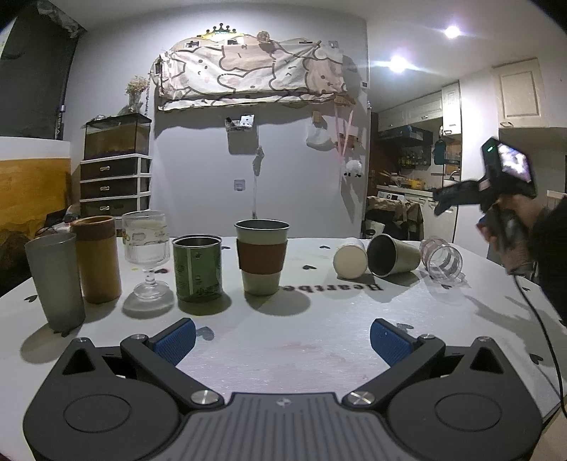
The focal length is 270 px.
> Between the surface at (116, 285) and the surface at (405, 135), which is nearer the lens?
the surface at (116, 285)
> How far is the surface at (101, 136) from the surface at (310, 214)?
116.3 cm
> How far into the scene is the surface at (421, 325), counting from the camera?
32.2 cm
> The sleeved cup @ (261, 256) — depth?
37.6 cm
> Estimate the real-world distance between the sleeved cup @ (261, 256) and the surface at (421, 325).
24.6 cm
> The surface at (405, 135) from the surface at (116, 285), distance?
327.9 cm
> Find the depth of the surface at (310, 214).
136.9 cm
> is the surface at (214, 188) closer than 200 cm to the camera
Yes or no?
yes
